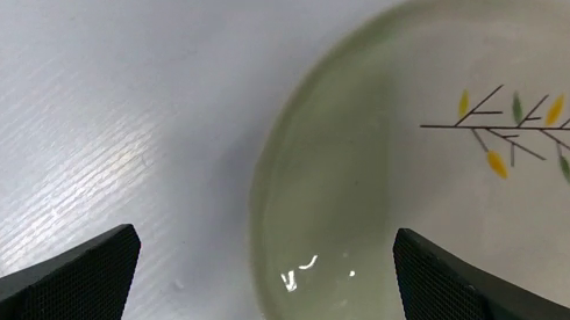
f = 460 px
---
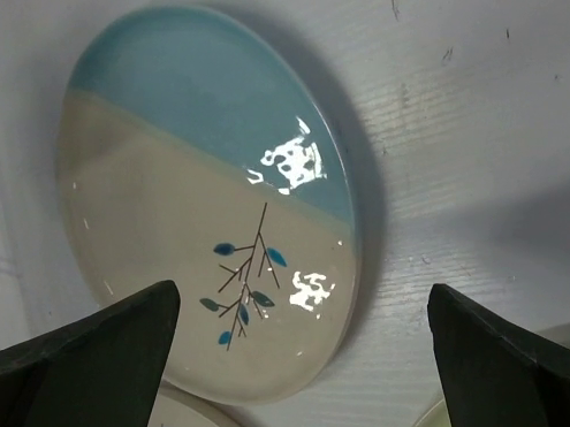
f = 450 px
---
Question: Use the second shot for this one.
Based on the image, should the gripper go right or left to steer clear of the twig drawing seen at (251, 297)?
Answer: right

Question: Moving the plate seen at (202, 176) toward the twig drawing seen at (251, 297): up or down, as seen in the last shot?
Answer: down

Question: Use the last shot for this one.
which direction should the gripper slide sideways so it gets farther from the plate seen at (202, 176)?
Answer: right

